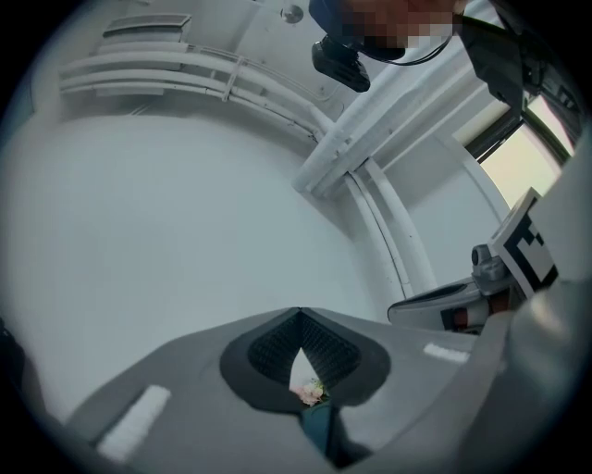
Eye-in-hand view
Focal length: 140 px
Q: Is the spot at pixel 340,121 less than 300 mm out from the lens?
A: No.
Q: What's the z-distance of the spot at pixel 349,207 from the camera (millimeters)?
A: Approx. 1220 mm.
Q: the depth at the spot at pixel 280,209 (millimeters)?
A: Approx. 860 mm.
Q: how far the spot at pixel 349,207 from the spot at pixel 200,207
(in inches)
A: Approx. 45.0 in.
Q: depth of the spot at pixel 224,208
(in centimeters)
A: Approx. 64.7 cm.
